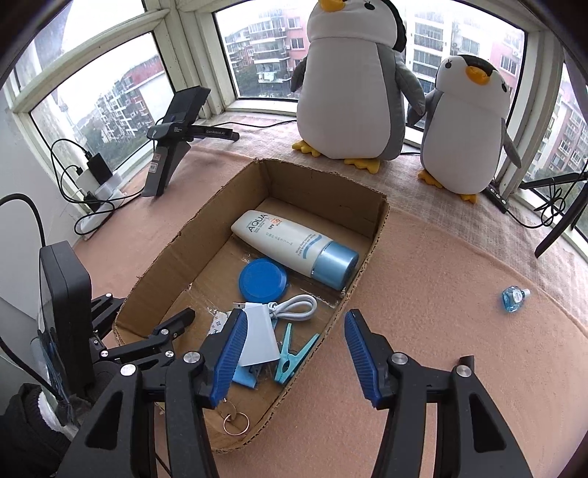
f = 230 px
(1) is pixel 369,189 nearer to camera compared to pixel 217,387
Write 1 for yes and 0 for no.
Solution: 0
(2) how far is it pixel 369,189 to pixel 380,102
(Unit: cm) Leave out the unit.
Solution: 14.8
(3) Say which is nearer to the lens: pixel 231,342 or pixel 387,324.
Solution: pixel 231,342
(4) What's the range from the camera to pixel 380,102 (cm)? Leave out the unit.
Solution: 23.3
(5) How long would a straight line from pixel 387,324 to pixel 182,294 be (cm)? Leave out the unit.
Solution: 22.2
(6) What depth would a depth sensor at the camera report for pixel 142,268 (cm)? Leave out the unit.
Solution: 27.0
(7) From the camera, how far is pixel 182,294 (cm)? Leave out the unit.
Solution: 23.4
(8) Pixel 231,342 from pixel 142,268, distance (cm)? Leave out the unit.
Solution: 26.3
